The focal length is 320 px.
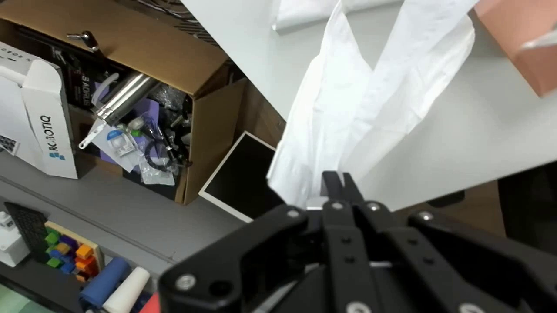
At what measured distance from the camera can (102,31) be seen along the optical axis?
41.18 inches

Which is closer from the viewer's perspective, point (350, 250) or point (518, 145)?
point (350, 250)

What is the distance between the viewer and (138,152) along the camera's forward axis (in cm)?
121.8

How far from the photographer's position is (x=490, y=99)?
0.48 metres

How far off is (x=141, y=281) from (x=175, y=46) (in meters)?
0.82

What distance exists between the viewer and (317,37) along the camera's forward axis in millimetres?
507

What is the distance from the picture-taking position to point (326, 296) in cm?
8.2

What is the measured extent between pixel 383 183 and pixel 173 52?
2.651 feet

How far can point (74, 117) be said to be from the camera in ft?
4.01

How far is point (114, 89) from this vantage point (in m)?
1.03

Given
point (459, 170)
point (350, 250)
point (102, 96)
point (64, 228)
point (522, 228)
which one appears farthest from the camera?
point (64, 228)

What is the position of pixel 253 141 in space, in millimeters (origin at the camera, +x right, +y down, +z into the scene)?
(-121, -74, 1430)

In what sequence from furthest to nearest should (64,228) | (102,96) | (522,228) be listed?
(64,228) > (102,96) > (522,228)

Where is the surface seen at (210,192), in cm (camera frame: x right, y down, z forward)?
(-26.3, 13.1, 120.9)

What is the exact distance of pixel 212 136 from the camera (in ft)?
3.97

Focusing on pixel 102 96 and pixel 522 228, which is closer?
pixel 522 228

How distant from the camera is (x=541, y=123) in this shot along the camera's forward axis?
1.553 feet

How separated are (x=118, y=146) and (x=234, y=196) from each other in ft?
1.58

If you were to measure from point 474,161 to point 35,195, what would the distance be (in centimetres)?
142.6

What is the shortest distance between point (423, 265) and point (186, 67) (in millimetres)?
1050

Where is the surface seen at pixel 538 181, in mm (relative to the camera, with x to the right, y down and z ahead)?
(512, 46, 632)

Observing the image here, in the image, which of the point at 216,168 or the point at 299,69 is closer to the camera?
the point at 299,69
